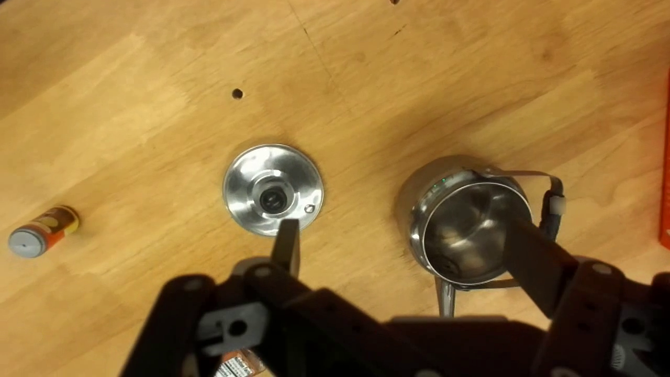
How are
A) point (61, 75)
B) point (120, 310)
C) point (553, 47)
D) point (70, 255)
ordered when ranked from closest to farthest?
point (61, 75) → point (553, 47) → point (70, 255) → point (120, 310)

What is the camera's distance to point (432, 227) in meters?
0.387

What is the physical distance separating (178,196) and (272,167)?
98 millimetres

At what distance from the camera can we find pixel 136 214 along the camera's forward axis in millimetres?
373

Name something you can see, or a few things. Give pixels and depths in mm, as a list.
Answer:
- silver lid [274,180]: 356 mm
- silver pot [471,225]: 399 mm

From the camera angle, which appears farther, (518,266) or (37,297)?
(37,297)

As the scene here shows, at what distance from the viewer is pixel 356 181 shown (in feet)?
1.247

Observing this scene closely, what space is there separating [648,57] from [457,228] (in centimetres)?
23.8

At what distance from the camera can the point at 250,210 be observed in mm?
368

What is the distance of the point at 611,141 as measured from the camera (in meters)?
0.388

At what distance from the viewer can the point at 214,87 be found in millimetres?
339

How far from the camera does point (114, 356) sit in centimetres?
42.6

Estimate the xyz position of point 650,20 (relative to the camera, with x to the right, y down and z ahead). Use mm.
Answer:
(287, -156, 352)

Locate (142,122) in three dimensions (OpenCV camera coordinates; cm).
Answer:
(-17.4, -6.1, 34.5)

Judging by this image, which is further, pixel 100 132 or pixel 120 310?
pixel 120 310

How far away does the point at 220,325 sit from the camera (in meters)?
0.108

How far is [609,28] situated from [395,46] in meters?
0.197

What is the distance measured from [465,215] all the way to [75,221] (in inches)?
14.96
